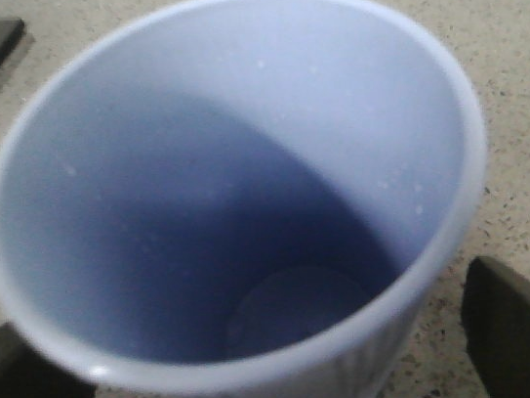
Q: To aim the TCP right at the cup, is that up or down in the image?
A: up
Q: Give the lateral move that would center the gripper on the cup. In centimetres, please. No need to be exact. Digits only. Positive means right.
A: -2
Q: How far is the cup in front of your fingers, counting only the gripper's forward direction? In centimetres, please. No need to be exact. Digits only.
A: 3
